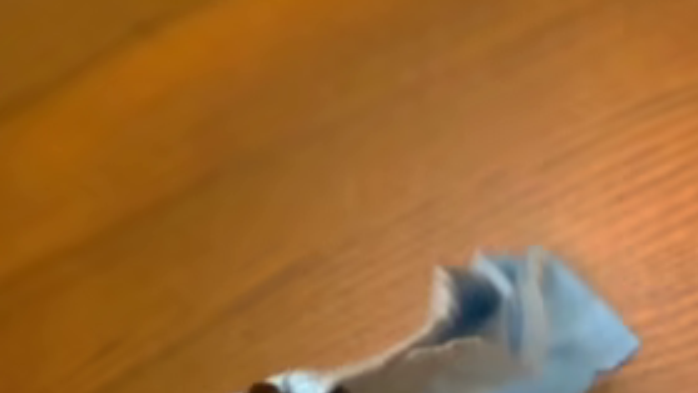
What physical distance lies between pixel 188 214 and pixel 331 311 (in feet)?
0.473

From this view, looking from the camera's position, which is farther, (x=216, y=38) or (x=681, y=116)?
(x=216, y=38)

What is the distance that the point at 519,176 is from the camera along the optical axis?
55.2cm

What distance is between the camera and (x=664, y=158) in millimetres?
523

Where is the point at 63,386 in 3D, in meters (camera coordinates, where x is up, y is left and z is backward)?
(-0.146, 0.221, -0.626)

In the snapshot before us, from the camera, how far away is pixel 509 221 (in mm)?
546

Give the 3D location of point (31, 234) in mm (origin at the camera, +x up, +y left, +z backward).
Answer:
(-32, 271, -680)

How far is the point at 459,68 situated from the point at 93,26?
1.024 feet

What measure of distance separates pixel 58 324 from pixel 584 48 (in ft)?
1.475

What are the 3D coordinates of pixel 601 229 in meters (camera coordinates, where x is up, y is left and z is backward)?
(-0.019, -0.158, -0.525)

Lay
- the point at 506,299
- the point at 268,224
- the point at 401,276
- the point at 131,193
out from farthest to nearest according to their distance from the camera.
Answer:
the point at 131,193 → the point at 268,224 → the point at 401,276 → the point at 506,299

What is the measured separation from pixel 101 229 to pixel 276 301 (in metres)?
0.173

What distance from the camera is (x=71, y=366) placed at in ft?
2.059

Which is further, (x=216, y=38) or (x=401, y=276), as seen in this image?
(x=216, y=38)

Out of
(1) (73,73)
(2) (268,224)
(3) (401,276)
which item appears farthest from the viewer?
(1) (73,73)

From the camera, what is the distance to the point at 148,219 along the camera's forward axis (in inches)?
25.34

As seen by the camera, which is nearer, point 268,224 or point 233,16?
point 268,224

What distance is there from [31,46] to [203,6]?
0.151 meters

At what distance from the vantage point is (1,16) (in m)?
0.624

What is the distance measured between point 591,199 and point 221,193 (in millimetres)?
271

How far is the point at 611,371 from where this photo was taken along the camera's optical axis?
0.499 m

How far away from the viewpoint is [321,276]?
1.903ft

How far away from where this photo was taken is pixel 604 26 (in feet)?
1.841
